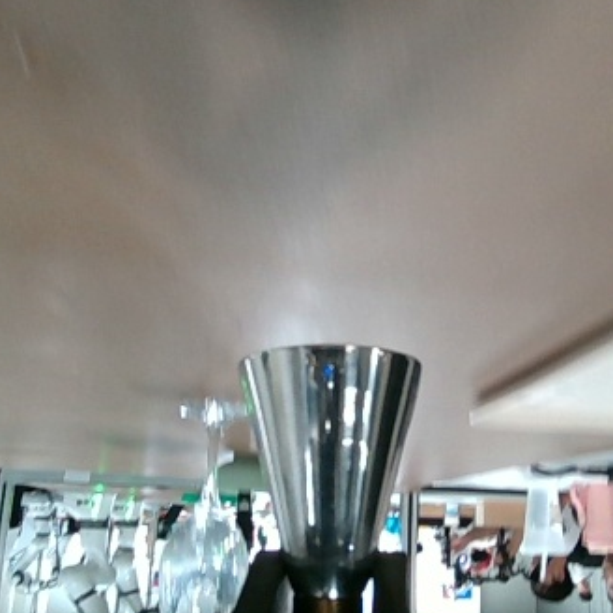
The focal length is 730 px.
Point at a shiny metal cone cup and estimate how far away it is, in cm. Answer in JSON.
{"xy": [327, 404], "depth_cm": 14.0}
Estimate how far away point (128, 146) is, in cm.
20.2
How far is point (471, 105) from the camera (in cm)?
17.7
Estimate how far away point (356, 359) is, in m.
0.140
